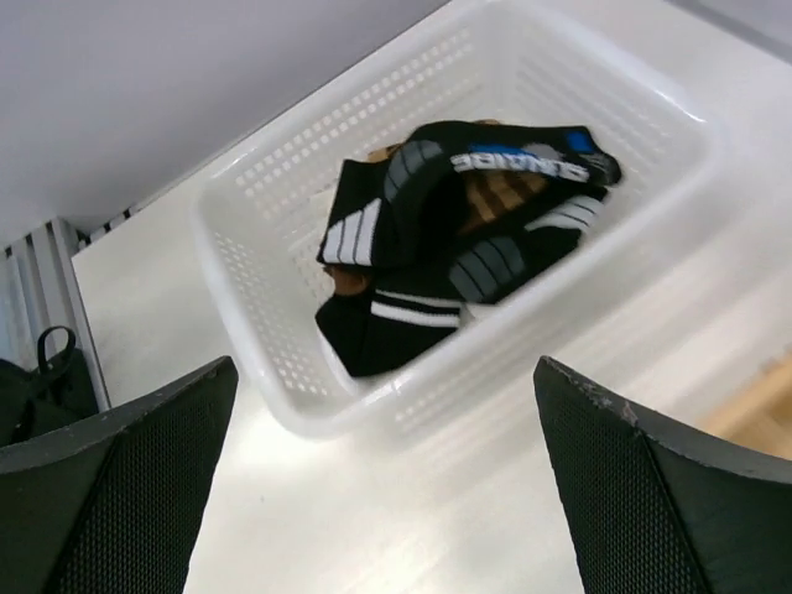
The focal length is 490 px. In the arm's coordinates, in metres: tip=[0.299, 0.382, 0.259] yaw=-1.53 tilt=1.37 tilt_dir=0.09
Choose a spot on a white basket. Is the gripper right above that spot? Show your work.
White basket: at (507, 61)
Spot straight below the gripper: (466, 479)
Error right in the image ≈ 0.069 m
Error up in the image ≈ 0.351 m
Image right, in the arm's axes = (cos(yaw), sin(yaw)) = (cos(-1.53), sin(-1.53)) = (0.041, -0.999)
Image up, in the arm's axes = (-sin(yaw), cos(yaw)) = (0.999, 0.041)
Move = error right * image right + error up * image up = 0.069 * (0.041, -0.999) + 0.351 * (0.999, 0.041) = (0.353, -0.055) m
Goal = tip + move = (0.299, 0.382) + (0.353, -0.055) = (0.652, 0.327) m
Length of the move = sqrt(0.353^2 + (-0.055)^2) = 0.357 m
Lined up (within 0.02 m)? 0.357 >= 0.02, so no
